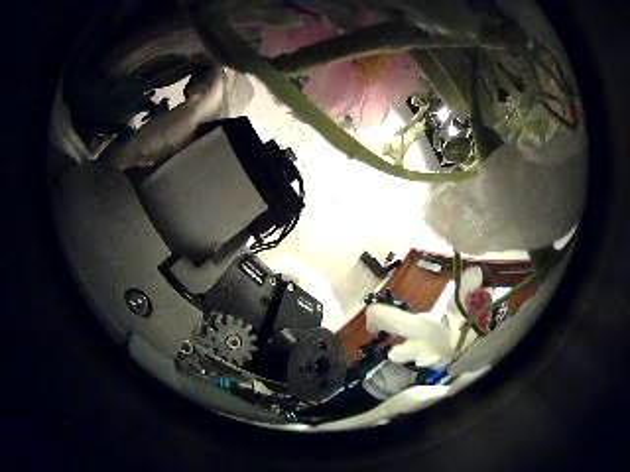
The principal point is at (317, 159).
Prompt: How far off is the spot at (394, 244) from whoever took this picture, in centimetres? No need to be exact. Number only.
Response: 142

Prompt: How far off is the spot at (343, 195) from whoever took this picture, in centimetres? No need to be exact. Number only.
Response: 137

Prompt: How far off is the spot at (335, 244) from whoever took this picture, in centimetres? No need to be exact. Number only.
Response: 122

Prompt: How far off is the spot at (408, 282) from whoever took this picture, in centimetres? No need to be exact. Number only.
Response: 104

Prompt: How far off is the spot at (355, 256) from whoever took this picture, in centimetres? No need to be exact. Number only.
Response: 124

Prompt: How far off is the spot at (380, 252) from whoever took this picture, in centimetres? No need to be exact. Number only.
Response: 134

